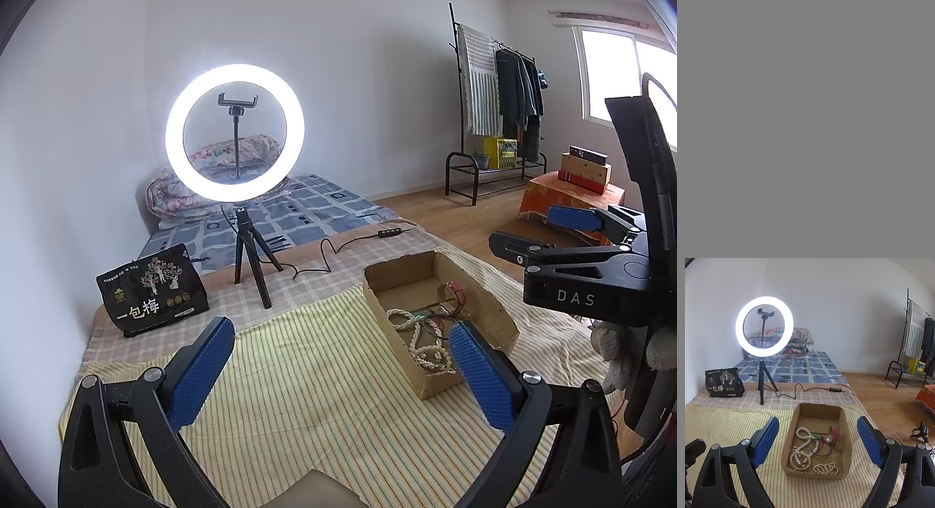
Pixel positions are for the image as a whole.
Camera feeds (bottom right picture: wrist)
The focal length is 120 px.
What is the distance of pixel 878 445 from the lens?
0.066m

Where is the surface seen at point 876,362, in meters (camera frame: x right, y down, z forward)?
(1.159, -0.364, 1.820)

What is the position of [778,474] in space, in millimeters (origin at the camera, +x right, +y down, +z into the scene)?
(-91, 243, 240)

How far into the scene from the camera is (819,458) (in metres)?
0.288

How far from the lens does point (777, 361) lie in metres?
1.130

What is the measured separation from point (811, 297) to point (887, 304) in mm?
1256

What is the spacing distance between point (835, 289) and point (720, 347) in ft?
5.253

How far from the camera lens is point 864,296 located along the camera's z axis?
51.36 inches

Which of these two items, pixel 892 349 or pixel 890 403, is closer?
pixel 890 403

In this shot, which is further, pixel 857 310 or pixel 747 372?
pixel 857 310

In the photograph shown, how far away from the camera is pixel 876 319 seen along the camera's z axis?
1.473 meters

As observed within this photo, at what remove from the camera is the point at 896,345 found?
1.653 meters

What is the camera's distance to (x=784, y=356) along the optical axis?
4.074 ft

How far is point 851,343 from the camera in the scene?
1673 millimetres

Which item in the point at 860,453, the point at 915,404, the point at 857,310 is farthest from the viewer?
the point at 857,310

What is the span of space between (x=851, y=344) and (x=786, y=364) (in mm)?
1131

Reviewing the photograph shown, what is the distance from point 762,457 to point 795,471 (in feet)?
0.631
